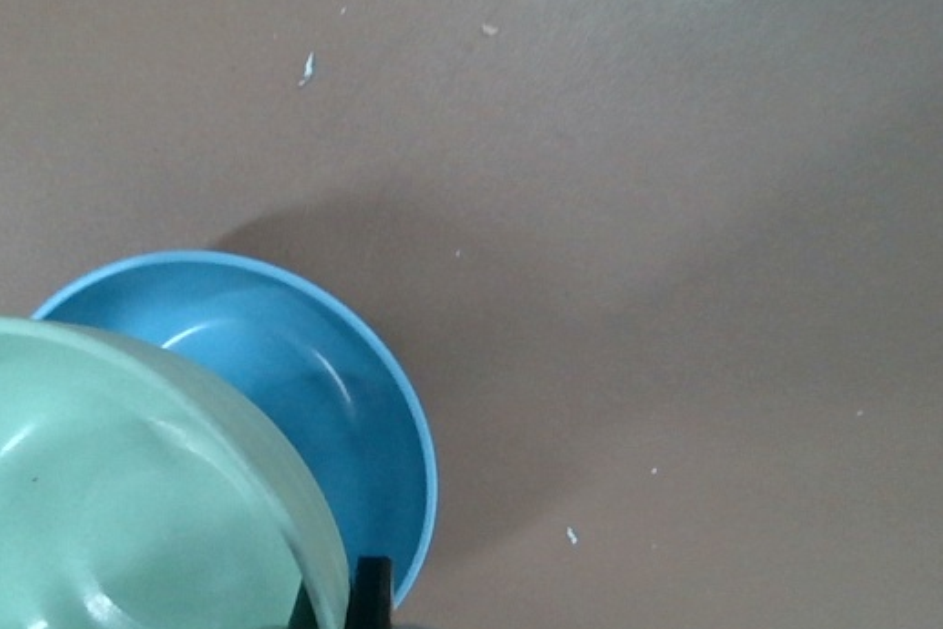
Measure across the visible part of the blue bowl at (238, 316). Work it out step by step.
Physical size ≈ 11.9 cm
Edges: (124, 259), (435, 506)
Size in the image = √((435 − 124)² + (506 − 259)²) = 397 px
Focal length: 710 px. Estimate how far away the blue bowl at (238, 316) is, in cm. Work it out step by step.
Depth = focal length × physical size / size in the image = 710 × 11.9 / 397 = 21.3 cm
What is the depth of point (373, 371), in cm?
22.9
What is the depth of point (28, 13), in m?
0.23
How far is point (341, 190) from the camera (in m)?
0.23
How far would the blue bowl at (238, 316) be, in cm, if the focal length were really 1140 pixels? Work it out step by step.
Depth = focal length × physical size / size in the image = 1140 × 11.9 / 397 = 34.2 cm
